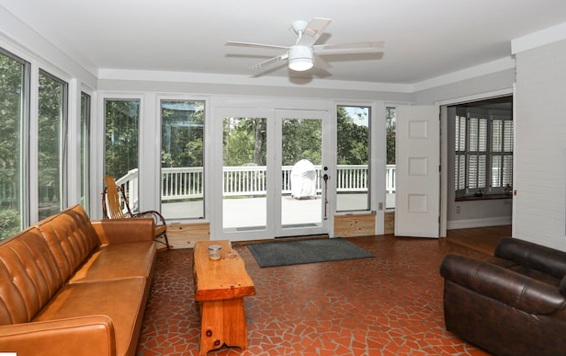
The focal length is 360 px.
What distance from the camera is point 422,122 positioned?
5.80 metres

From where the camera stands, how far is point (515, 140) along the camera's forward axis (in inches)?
157

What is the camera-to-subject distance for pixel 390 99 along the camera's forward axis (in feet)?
20.2

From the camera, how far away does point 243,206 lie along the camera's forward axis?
5601 millimetres

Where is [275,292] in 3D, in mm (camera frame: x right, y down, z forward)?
(-76, 1115, 3534)

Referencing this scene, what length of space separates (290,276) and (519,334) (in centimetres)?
228

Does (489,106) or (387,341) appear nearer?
(387,341)

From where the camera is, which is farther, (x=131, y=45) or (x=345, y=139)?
(x=345, y=139)

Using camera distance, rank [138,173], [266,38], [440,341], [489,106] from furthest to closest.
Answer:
[489,106] > [138,173] > [266,38] > [440,341]

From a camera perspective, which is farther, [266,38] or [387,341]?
[266,38]

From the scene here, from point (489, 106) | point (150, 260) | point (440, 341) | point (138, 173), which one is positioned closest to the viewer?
point (440, 341)

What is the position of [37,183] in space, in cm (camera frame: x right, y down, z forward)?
(-216, 5, 318)

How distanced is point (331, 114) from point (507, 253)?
3.50 m

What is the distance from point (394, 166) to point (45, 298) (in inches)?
209

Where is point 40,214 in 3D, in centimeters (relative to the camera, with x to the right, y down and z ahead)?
(-229, 35, 341)

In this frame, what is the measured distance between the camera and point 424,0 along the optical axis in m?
2.80

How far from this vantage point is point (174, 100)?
5.30 metres

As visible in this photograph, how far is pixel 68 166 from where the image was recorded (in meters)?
4.04

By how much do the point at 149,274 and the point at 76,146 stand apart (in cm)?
215

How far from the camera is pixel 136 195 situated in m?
5.27

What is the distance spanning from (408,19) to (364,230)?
366 centimetres

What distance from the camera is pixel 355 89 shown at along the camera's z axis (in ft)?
19.5

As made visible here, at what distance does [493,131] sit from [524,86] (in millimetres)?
3602
